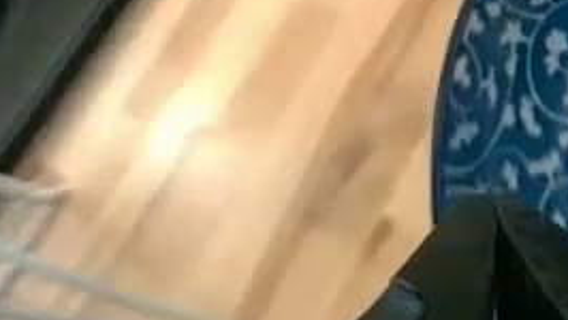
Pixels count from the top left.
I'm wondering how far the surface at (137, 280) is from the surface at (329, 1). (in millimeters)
Approx. 190 millimeters
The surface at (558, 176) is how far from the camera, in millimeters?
Approx. 148 millimeters
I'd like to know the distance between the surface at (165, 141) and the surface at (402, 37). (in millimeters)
Approx. 160 millimeters
